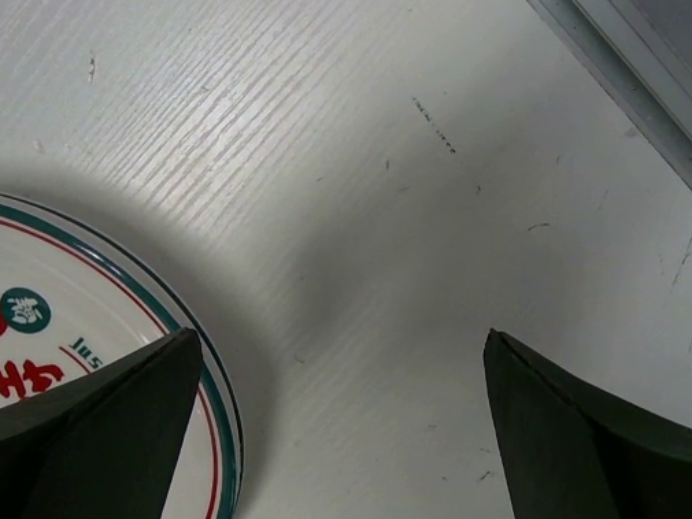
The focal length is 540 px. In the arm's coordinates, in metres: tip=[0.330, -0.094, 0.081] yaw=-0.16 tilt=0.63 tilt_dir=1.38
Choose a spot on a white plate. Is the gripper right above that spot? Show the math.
White plate: pixel (37, 300)
Spot straight below the gripper: (345, 280)
Error right in the image ≈ -0.113 m
Error up in the image ≈ -0.002 m
Image right, in the arm's axes = (cos(yaw), sin(yaw)) = (cos(-0.16), sin(-0.16)) = (0.987, -0.159)
Image up, in the arm's axes = (-sin(yaw), cos(yaw)) = (0.159, 0.987)
Move = error right × image right + error up × image up = -0.113 × (0.987, -0.159) + (-0.002) × (0.159, 0.987) = (-0.112, 0.016) m
New position = tip + move = (0.330, -0.094) + (-0.112, 0.016) = (0.218, -0.078) m
Distance to move = √((-0.112)² + 0.016²) = 0.113 m
Lined up (within 0.02 m)? 0.113 ≥ 0.02, so no
